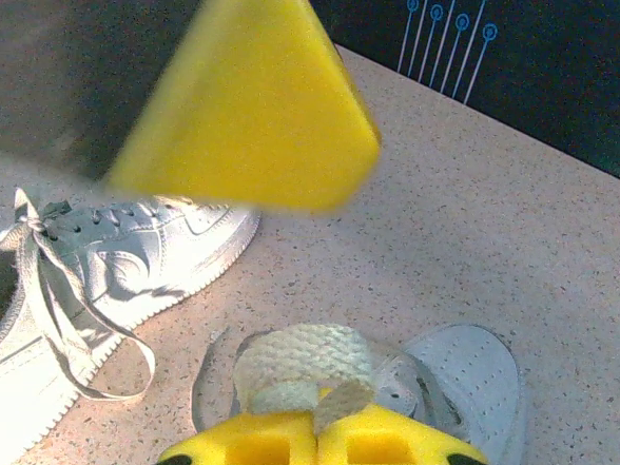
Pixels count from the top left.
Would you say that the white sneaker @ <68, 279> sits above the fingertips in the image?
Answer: yes
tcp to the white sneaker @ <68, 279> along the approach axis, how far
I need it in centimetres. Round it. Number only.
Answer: 12
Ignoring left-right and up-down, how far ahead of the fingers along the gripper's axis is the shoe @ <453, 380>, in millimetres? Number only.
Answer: 96
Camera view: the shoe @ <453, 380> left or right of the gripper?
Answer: right
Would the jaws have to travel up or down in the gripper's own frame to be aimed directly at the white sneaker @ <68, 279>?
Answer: down
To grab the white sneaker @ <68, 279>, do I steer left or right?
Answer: left
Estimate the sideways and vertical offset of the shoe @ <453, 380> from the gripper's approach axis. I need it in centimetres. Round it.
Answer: 7 right and 8 down
